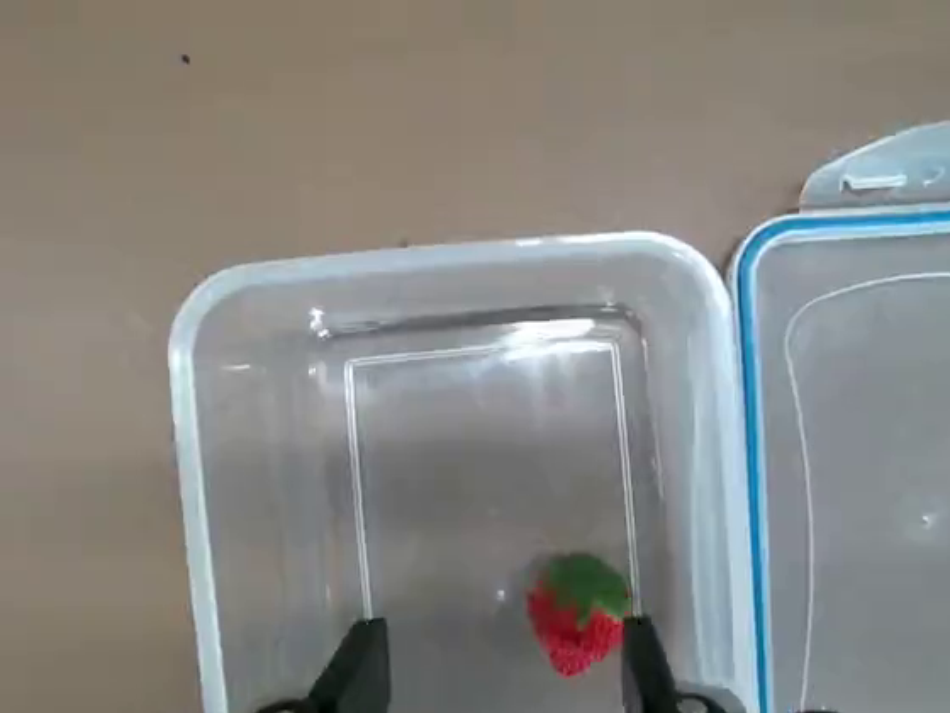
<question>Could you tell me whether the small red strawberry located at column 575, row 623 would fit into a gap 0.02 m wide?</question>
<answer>No.</answer>
